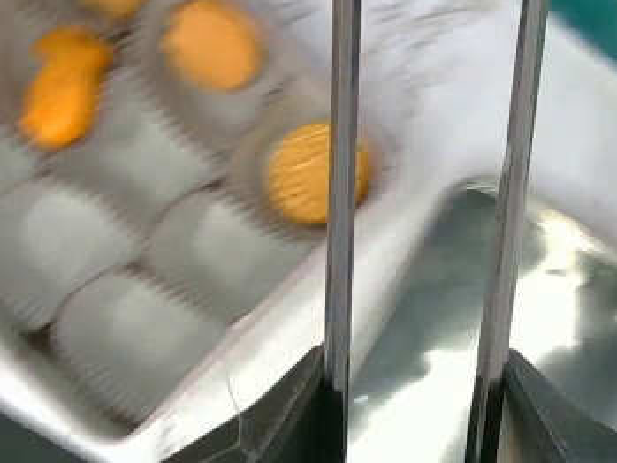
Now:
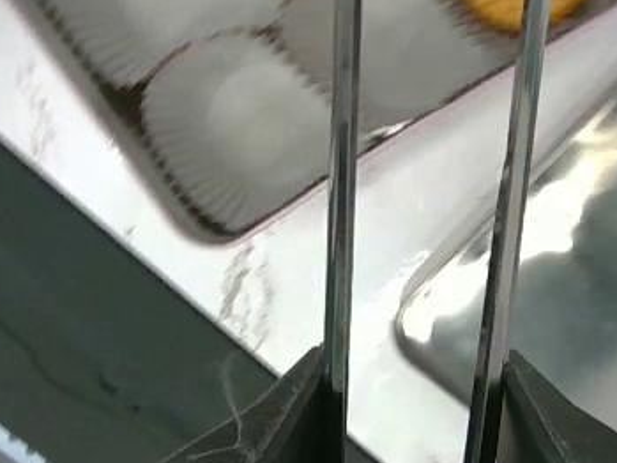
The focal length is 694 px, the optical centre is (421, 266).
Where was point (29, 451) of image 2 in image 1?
out of view
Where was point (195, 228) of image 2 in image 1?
[108, 427]
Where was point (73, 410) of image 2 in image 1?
out of view
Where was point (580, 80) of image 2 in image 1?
[395, 242]
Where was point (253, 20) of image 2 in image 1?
[122, 258]
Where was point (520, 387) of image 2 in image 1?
on the gripper
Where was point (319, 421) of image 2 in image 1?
on the gripper
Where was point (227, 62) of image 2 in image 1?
[115, 291]
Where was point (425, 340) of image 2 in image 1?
out of view
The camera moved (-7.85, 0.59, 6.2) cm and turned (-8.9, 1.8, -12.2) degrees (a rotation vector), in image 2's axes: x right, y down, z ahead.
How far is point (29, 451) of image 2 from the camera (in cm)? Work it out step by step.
In image 1: out of view, so can't triangulate
Depth ≈ 33.5 cm
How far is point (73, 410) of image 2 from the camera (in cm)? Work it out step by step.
In image 1: out of view, so can't triangulate
Depth ≈ 32.6 cm
